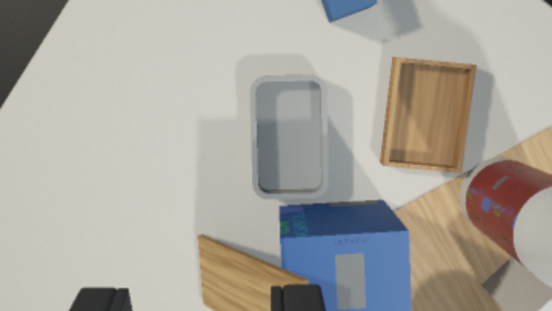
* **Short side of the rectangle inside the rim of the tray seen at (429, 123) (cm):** 5.7
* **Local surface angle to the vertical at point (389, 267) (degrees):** 90
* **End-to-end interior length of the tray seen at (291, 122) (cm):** 9.1
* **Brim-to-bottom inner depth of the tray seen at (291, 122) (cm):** 1.5
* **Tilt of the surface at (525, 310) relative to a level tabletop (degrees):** 89
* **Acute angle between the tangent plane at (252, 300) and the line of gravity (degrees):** 37
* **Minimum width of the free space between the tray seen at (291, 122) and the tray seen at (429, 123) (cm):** 4.6
